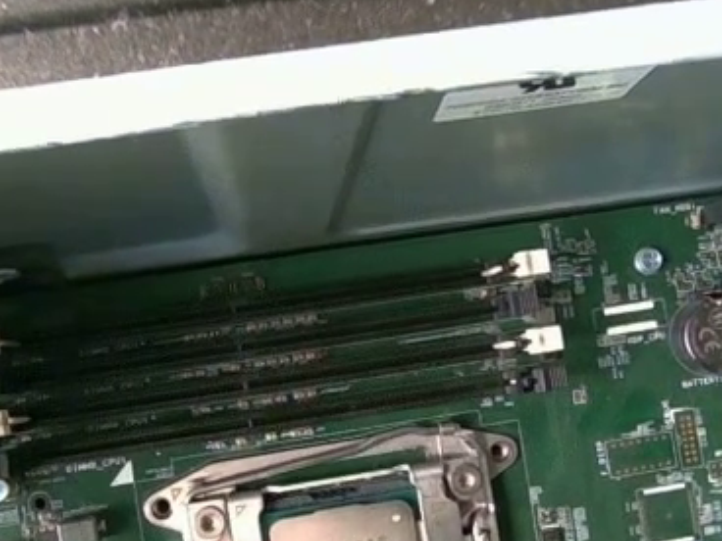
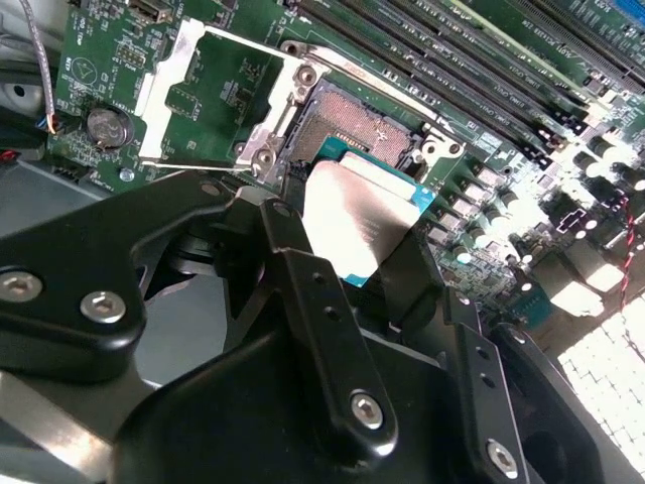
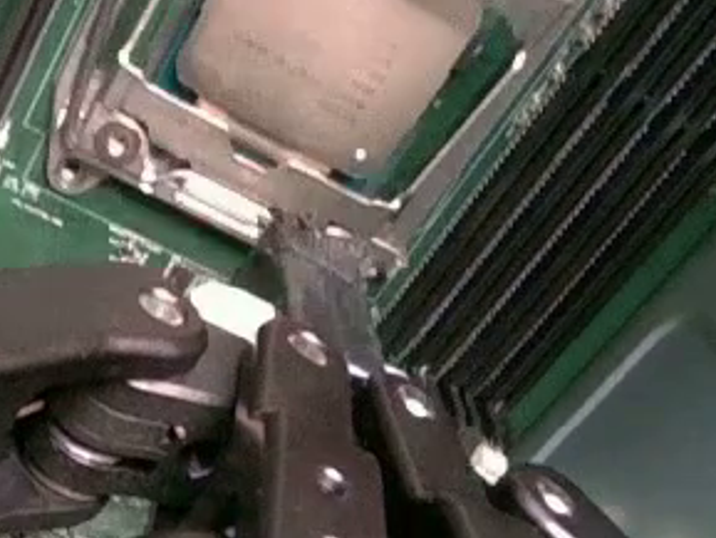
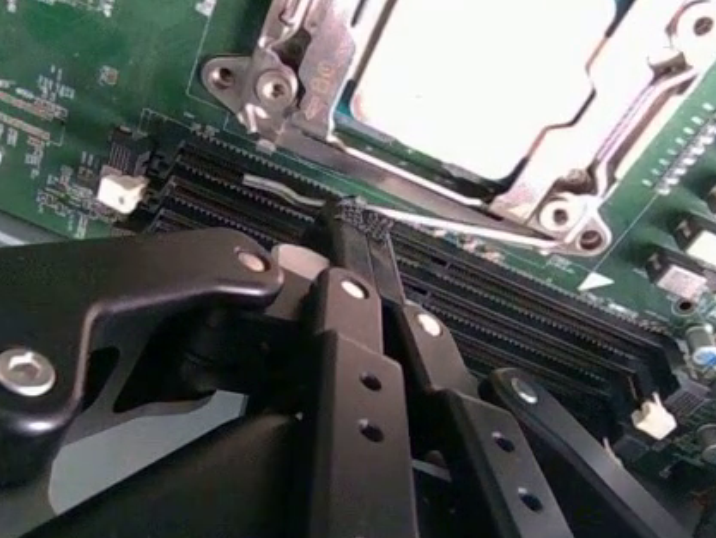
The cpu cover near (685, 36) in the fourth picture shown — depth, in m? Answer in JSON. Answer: {"value_m": 0.133}
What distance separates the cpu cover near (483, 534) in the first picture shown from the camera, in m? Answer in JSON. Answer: {"value_m": 0.204}
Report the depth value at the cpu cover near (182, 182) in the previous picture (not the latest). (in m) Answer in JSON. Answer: {"value_m": 0.186}
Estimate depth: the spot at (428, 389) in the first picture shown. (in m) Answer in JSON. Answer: {"value_m": 0.212}
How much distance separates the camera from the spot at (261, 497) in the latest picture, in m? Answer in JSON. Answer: {"value_m": 0.076}
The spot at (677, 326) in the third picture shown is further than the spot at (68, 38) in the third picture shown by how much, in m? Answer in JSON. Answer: {"value_m": 0.035}
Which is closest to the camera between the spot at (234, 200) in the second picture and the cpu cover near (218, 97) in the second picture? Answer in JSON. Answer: {"value": "spot at (234, 200) in the second picture"}
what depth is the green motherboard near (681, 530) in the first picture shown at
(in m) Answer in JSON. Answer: {"value_m": 0.218}
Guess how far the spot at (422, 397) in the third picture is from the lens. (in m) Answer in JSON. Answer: {"value_m": 0.132}
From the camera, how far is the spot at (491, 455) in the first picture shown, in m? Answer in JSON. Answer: {"value_m": 0.214}
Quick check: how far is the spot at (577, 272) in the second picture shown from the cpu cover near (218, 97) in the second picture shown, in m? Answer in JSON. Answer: {"value_m": 0.213}
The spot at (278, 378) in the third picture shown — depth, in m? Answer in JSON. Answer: {"value_m": 0.108}
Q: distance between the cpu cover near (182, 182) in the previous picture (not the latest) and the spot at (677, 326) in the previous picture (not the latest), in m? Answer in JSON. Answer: {"value_m": 0.105}
